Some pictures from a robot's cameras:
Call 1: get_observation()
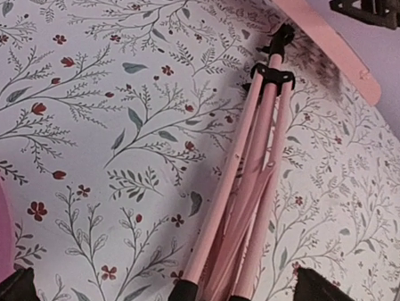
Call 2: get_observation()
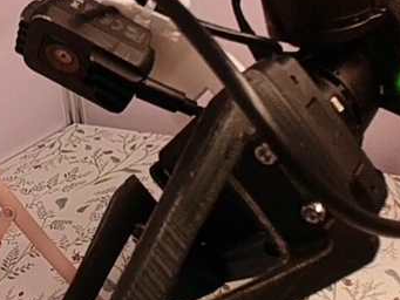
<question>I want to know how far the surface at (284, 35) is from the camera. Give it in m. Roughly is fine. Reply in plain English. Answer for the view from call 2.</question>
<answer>In camera coordinates, the surface at (284, 35) has a depth of 0.18 m.</answer>
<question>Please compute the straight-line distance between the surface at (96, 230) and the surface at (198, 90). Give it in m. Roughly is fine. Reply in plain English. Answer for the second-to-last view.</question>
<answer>The straight-line distance between the surface at (96, 230) and the surface at (198, 90) is 0.22 m.</answer>
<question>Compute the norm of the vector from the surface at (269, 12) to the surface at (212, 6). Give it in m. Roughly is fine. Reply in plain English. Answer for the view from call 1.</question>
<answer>Measured point to point, the surface at (269, 12) and the surface at (212, 6) are 0.18 m apart.</answer>
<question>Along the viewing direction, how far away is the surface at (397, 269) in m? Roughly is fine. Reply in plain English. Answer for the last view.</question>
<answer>The camera depth at the surface at (397, 269) is 0.41 m.</answer>
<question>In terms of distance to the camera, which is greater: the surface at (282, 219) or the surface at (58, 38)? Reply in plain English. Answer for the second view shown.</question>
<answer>Between the surface at (282, 219) and the surface at (58, 38), the object deeper in the scene is the surface at (58, 38).</answer>
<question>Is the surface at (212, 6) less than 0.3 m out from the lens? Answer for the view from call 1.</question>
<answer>no</answer>
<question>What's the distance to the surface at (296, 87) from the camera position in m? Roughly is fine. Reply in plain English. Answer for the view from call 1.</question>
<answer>The surface at (296, 87) sits 0.51 m from the camera.</answer>
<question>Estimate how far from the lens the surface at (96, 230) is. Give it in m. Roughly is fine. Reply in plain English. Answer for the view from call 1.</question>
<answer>The camera sees the surface at (96, 230) at a depth of 0.24 m.</answer>
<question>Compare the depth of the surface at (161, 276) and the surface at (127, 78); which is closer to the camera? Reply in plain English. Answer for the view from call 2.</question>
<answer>Depth-wise, of the surface at (161, 276) and the surface at (127, 78), the nearer is the surface at (161, 276).</answer>
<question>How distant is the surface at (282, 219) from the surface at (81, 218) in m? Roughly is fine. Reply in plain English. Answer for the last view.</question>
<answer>The distance of the surface at (81, 218) from the surface at (282, 219) is about 0.43 m.</answer>
